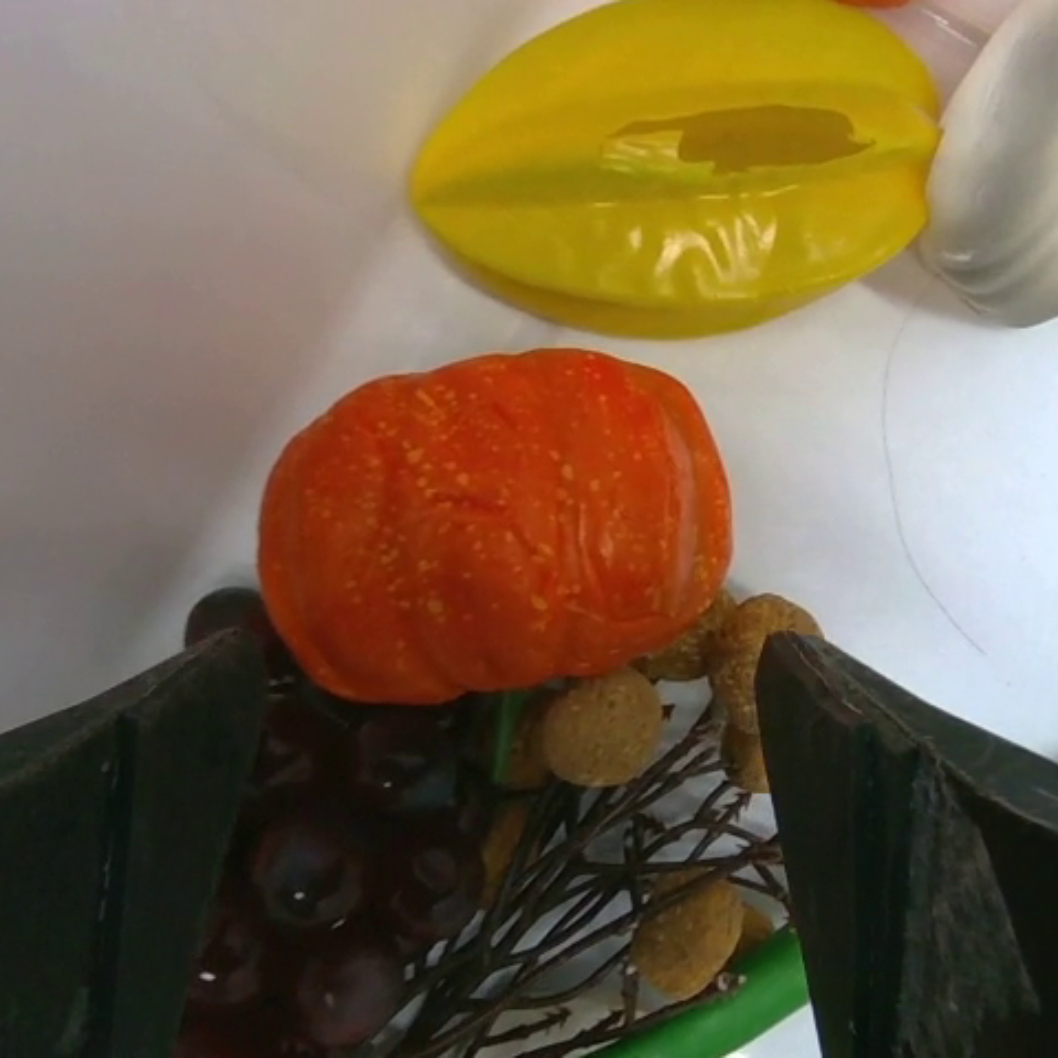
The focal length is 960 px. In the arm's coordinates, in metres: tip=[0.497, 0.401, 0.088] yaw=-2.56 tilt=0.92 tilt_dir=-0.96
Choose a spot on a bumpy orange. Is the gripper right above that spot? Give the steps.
Bumpy orange: at (499, 523)
Going straight down, the gripper lands at: (508, 648)
Error right in the image ≈ 0.000 m
Error up in the image ≈ 0.019 m
Image right, in the arm's axes = (cos(yaw), sin(yaw)) = (cos(-2.56), sin(-2.56)) = (-0.836, -0.549)
Image up, in the arm's axes = (-sin(yaw), cos(yaw)) = (0.549, -0.836)
Move = error right × image right + error up × image up = 0.000 × (-0.836, -0.549) + 0.019 × (0.549, -0.836) = (0.010, -0.016) m
New position = tip + move = (0.497, 0.401) + (0.010, -0.016) = (0.507, 0.385) m
Length of the move = √(0.010² + (-0.016)²) = 0.019 m
Lined up (within 0.02 m)? 0.019 < 0.02, so yes
